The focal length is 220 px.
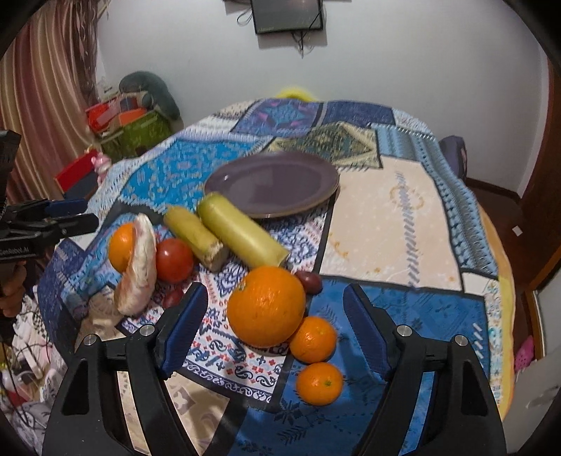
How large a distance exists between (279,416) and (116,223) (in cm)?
36.0

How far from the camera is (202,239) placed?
0.713 feet

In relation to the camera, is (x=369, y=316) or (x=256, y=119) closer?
(x=369, y=316)

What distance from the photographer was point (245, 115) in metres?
0.543

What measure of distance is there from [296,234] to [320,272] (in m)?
0.054

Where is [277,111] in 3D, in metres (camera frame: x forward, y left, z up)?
(0.560, -0.011, 0.351)

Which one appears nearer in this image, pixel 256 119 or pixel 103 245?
pixel 103 245

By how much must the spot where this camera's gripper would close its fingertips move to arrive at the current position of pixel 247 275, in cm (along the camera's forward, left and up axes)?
(3.0, 2.1, 0.5)

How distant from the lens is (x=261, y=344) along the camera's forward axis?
0.461 feet

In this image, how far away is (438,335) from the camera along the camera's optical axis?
139 mm

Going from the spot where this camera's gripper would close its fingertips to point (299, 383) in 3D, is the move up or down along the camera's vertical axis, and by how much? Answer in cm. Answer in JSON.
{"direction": "down", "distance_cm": 6.9}

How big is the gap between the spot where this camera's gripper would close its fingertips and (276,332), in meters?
0.031

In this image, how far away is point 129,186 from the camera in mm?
358

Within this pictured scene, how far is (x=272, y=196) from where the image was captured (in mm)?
288

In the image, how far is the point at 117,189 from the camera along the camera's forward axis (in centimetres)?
35.4

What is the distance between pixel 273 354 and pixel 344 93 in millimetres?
1395

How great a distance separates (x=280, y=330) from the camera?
0.135 metres

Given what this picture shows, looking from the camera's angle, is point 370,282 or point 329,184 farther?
point 329,184

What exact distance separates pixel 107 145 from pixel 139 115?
345 mm

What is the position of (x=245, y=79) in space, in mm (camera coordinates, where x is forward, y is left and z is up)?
(1152, 184, 996)

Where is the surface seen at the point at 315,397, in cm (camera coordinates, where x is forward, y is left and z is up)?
(11.4, -2.8, -11.2)

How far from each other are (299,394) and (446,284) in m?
0.181

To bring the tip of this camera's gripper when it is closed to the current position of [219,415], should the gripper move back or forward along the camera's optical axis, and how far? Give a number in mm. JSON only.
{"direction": "back", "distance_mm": 19}

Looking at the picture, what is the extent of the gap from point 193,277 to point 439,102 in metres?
1.573

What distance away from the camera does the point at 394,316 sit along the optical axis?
164mm

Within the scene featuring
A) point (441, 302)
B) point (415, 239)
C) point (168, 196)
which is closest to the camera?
point (441, 302)

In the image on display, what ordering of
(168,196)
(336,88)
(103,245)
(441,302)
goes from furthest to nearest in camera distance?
(336,88)
(168,196)
(103,245)
(441,302)
